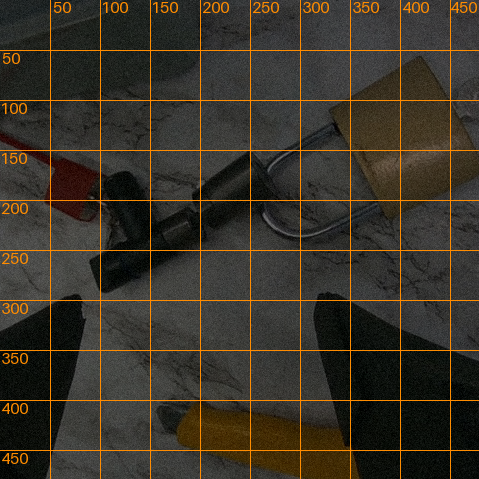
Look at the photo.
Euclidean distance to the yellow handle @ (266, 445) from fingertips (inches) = 5.2
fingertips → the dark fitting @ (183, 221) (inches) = 3.8
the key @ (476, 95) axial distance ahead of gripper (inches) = 4.2
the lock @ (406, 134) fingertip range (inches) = 5.4
